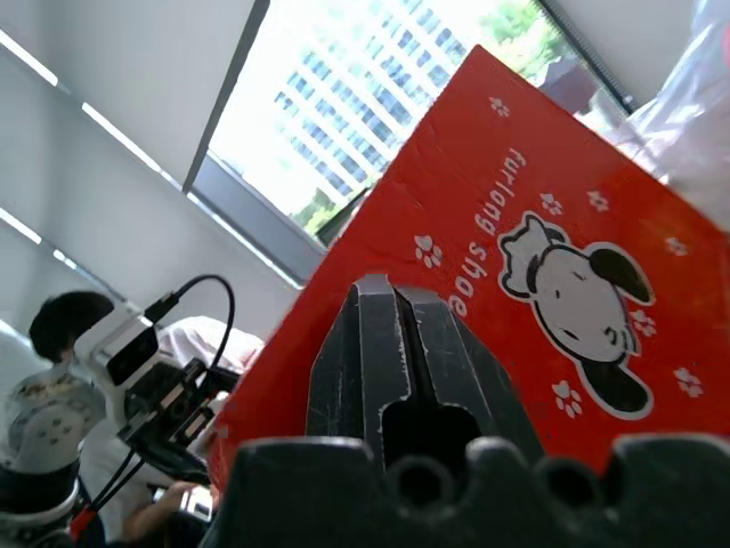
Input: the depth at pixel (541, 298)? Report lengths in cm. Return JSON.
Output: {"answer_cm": 14.2}
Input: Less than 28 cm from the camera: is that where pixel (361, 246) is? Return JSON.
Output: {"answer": true}
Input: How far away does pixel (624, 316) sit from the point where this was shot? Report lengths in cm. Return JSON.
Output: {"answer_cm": 15.1}
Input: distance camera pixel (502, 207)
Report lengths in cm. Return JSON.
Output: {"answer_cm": 15.0}
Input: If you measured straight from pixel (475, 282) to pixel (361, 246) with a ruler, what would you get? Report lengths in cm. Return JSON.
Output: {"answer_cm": 3.6}
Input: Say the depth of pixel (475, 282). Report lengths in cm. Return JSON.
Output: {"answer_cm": 13.2}
